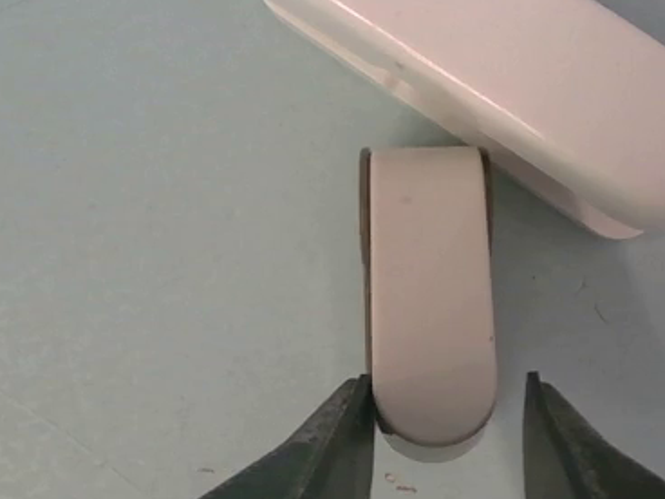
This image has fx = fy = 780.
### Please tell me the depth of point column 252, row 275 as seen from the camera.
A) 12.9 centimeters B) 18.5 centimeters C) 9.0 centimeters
B

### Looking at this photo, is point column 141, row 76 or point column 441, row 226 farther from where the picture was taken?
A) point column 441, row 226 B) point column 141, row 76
B

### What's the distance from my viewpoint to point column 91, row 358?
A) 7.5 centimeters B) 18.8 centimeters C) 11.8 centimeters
B

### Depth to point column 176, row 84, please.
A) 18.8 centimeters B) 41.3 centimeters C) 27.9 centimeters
A

